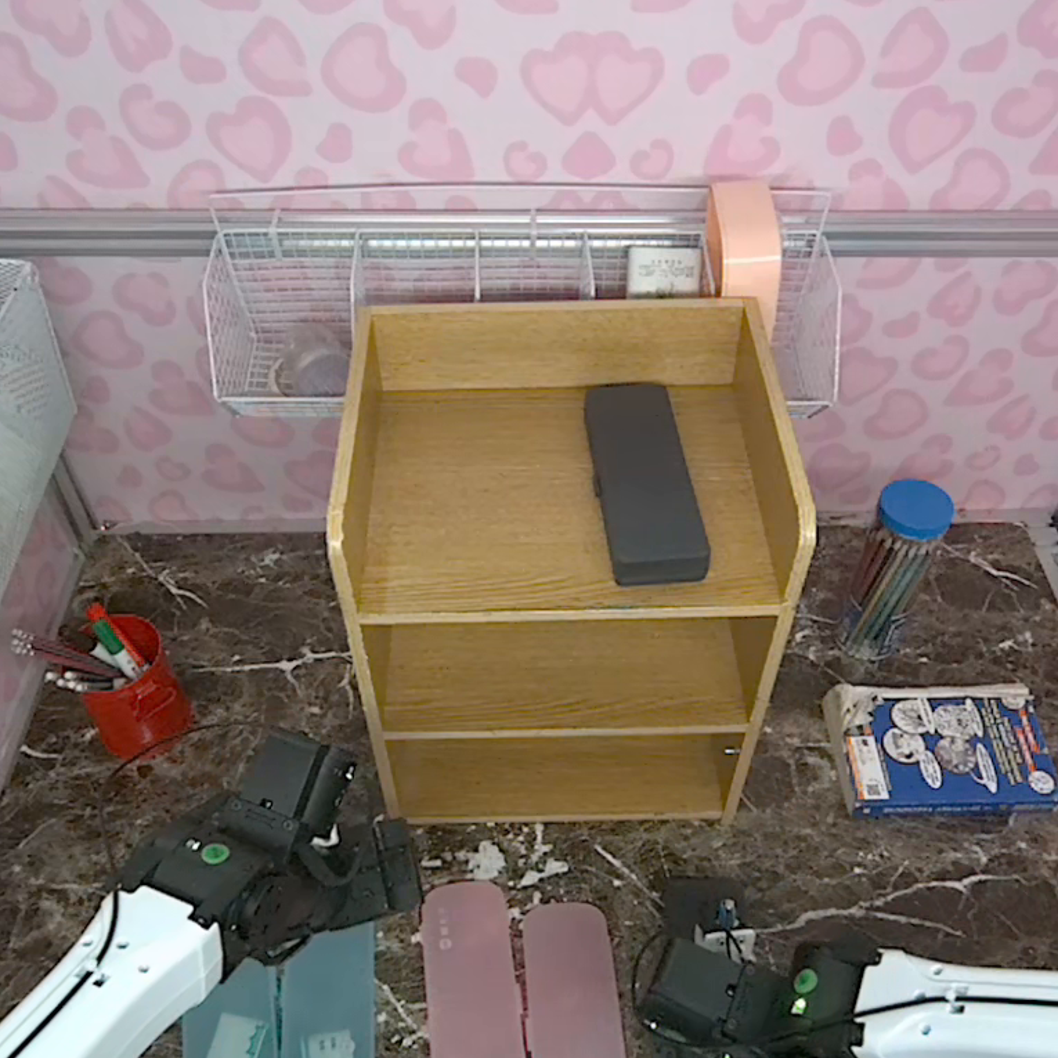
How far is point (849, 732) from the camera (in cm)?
101.3
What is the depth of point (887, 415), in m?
1.163
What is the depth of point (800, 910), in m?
0.928
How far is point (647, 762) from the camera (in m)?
0.991
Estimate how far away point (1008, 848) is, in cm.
96.5
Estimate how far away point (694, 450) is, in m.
0.843
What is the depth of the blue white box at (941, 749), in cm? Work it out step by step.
Edges: (829, 749), (1053, 749)
True size ≈ 21.6 cm
Size in pixels = 1053 - 829 = 224 px
Focal length ≈ 1030 px
Depth = focal length * true size / size in pixels = 1030 * 21.6 / 224 = 99.3 cm
